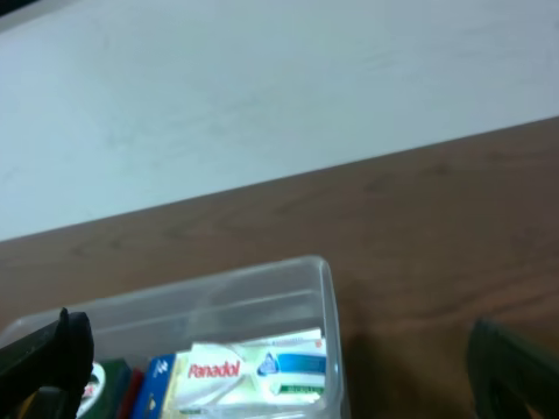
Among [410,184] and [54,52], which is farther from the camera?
[54,52]

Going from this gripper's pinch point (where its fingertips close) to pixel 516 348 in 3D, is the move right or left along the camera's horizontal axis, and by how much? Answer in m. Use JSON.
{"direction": "right", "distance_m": 0.048}

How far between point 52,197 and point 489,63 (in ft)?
2.630

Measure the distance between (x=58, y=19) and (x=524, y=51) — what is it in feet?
2.182

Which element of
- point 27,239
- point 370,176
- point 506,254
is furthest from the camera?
point 27,239

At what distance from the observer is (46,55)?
23.27 inches

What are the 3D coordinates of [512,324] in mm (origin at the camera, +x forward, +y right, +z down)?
(309, 192, 94)

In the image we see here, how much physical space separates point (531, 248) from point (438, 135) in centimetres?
26.2

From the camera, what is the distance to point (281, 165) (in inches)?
25.33

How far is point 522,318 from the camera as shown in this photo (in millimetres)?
311

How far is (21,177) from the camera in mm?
737

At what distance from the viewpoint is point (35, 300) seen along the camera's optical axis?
22.56 inches

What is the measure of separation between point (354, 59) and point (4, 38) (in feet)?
1.792

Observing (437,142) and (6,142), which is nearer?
(437,142)

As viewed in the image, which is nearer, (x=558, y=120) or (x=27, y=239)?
(x=558, y=120)

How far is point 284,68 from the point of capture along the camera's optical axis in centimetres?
55.3

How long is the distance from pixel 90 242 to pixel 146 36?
14.67 inches

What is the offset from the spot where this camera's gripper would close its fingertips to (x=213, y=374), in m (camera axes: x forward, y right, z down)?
(0.189, -0.049, 0.090)

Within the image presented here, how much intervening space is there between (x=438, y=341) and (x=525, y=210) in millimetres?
201

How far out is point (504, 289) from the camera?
339mm

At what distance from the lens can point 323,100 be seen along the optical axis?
572 millimetres

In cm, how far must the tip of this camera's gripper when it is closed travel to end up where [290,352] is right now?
19.1

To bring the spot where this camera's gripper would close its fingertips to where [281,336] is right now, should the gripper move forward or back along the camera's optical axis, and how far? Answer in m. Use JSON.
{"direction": "forward", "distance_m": 0.241}

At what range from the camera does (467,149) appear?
1.808 feet

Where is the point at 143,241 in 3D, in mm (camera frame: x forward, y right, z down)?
(626, -225, 53)

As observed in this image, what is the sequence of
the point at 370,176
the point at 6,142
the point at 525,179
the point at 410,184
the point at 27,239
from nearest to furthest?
the point at 525,179 < the point at 410,184 < the point at 370,176 < the point at 6,142 < the point at 27,239

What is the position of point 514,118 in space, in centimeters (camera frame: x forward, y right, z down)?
(55.2, 34.5, -13.4)
